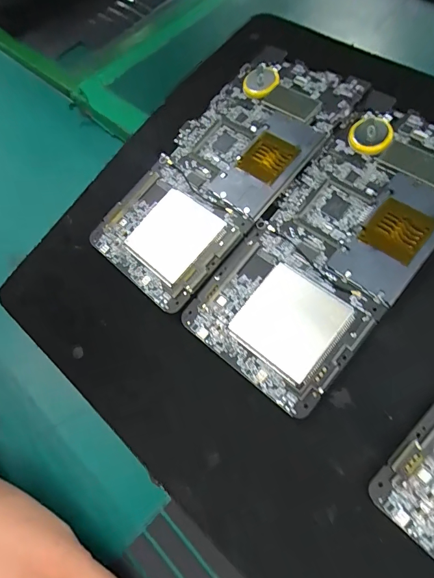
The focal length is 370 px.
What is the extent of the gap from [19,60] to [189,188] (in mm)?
273

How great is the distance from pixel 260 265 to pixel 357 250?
44 millimetres

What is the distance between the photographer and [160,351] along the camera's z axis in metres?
0.180

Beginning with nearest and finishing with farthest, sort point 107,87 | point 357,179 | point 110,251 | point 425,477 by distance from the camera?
point 425,477
point 357,179
point 110,251
point 107,87

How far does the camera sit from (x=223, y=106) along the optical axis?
0.207m

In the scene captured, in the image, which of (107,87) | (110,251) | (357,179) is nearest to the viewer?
(357,179)

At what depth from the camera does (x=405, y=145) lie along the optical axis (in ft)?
0.575

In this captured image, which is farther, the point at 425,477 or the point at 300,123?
the point at 300,123

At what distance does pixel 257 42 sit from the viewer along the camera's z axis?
0.226 m

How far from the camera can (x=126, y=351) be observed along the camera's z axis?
0.184 meters

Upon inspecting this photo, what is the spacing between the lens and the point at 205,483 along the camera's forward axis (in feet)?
0.520

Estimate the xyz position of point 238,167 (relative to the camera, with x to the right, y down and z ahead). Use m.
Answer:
(0.011, -0.063, 0.188)

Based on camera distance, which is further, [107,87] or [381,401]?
[107,87]

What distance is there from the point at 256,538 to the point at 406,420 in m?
0.078

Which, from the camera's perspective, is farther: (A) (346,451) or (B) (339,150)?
(B) (339,150)

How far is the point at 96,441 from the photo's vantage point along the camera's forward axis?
0.213 m

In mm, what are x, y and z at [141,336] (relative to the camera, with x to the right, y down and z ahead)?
(-38, 24, 183)

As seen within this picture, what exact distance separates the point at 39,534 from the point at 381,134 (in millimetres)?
234

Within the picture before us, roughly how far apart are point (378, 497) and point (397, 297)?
3.14 inches

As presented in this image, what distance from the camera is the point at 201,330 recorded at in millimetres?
174

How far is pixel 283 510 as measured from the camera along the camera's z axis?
0.151m

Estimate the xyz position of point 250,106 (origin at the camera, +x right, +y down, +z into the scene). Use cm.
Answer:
(1.8, -10.0, 20.1)
